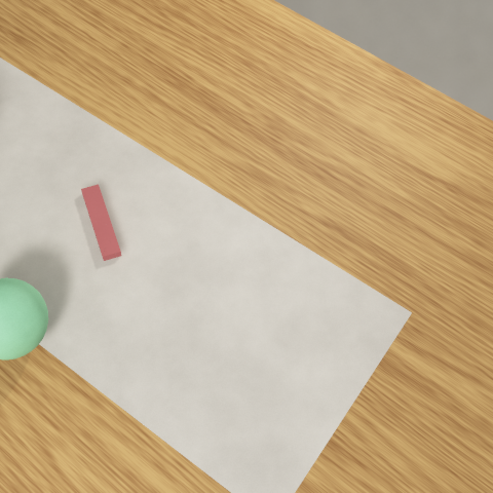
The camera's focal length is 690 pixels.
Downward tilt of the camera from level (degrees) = 60
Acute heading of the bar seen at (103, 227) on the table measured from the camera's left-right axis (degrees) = 69
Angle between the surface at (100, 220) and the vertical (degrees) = 90
